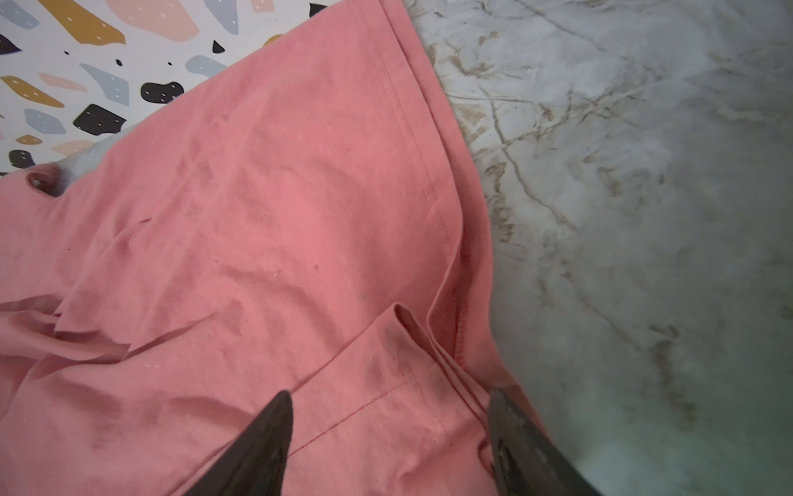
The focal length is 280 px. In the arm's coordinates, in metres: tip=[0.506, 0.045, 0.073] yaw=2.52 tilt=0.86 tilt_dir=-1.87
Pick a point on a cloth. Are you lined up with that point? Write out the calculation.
Cloth: at (265, 252)
Where the gripper would land if lowered straight down: (419, 387)
Gap right in the image ≈ -0.108 m
Gap up in the image ≈ 0.077 m
Image right, in the arm's axes = (cos(yaw), sin(yaw)) = (cos(2.52), sin(2.52)) = (-0.813, 0.582)
Image up, in the arm's axes = (-sin(yaw), cos(yaw)) = (-0.582, -0.813)
Move = gap right × image right + gap up × image up = -0.108 × (-0.813, 0.582) + 0.077 × (-0.582, -0.813) = (0.043, -0.125) m
Target = tip + move = (0.506, 0.045) + (0.043, -0.125) = (0.549, -0.080) m
Distance to move = √(0.043² + (-0.125)²) = 0.132 m
Lined up (within 0.02 m)? 0.132 ≥ 0.02, so no
